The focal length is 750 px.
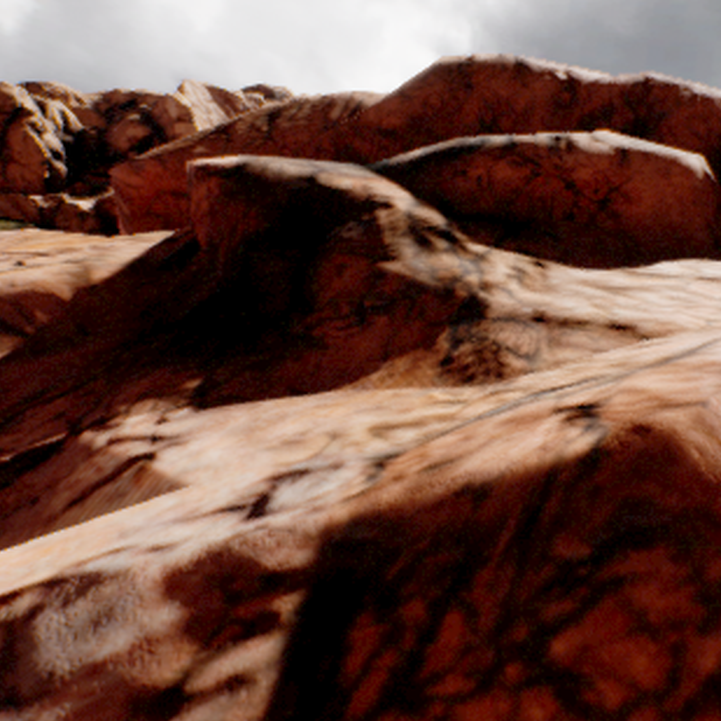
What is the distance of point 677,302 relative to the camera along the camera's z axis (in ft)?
33.7

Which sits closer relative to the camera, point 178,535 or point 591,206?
point 178,535

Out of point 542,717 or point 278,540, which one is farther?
point 278,540

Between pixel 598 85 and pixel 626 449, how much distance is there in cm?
1581

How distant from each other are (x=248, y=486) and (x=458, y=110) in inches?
547

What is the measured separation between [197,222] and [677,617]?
46.5ft

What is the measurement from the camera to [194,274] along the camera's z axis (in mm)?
16291

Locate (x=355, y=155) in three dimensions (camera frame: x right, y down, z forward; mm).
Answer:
(-56, -5815, 20944)

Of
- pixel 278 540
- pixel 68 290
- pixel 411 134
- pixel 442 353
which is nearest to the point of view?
pixel 278 540

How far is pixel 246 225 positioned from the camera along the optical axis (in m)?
14.6

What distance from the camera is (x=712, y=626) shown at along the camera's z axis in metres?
3.65

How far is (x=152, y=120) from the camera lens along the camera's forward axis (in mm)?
79049

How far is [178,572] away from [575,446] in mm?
3009

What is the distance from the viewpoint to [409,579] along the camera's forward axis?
5100mm

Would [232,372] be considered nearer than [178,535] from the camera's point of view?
No

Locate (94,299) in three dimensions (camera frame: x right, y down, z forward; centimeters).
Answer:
(-516, -132, 1630)

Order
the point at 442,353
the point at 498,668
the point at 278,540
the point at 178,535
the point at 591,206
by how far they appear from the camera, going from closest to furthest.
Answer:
the point at 498,668 < the point at 278,540 < the point at 178,535 < the point at 442,353 < the point at 591,206

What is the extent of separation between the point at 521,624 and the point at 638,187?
12.1 meters

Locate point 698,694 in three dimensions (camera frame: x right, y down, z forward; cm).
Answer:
(163, 160, 351)

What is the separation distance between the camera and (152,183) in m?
25.0

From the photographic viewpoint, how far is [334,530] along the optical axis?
19.4ft

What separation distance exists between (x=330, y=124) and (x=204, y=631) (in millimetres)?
19835

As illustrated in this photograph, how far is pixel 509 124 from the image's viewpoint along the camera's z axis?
1801cm
